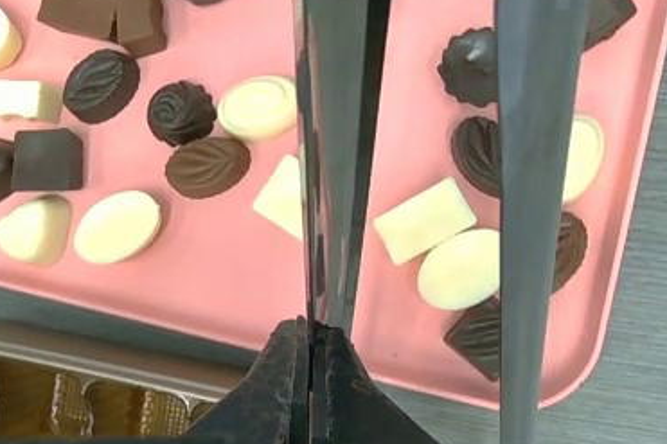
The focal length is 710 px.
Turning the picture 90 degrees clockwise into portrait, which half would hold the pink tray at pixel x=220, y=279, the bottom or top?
Top
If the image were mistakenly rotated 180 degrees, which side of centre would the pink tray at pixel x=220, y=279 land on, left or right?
Right
